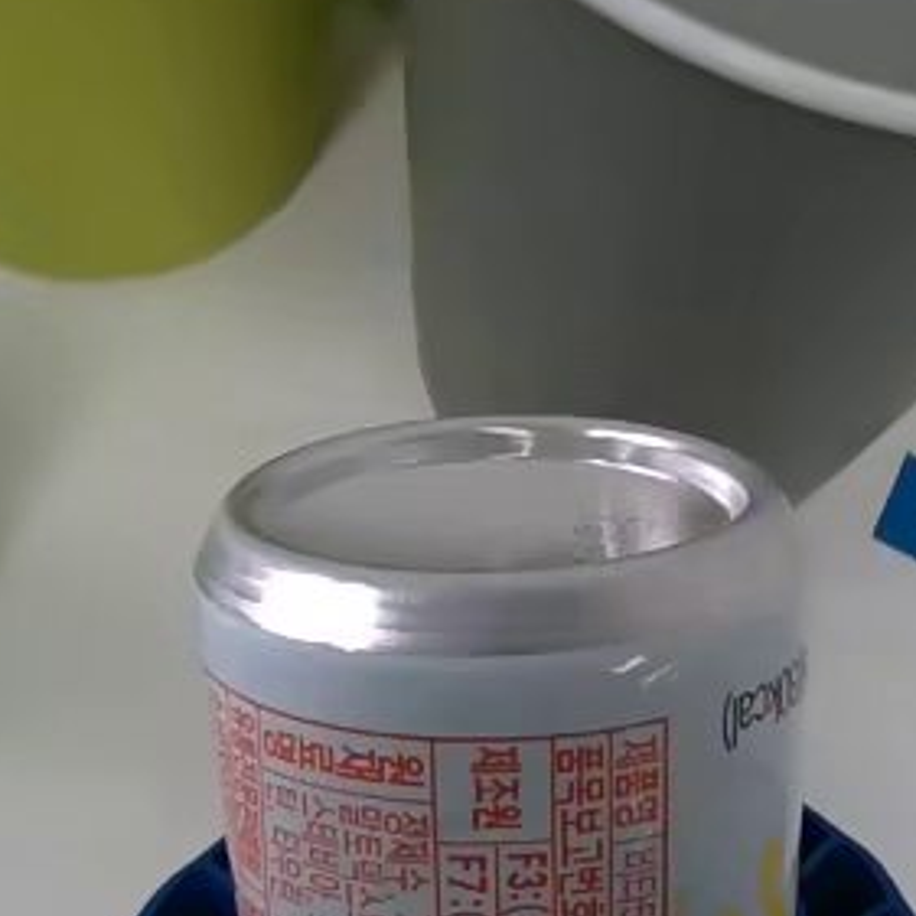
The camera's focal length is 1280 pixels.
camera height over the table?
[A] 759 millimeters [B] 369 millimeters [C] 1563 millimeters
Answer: B
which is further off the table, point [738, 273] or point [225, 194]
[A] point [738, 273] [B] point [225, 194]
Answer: A
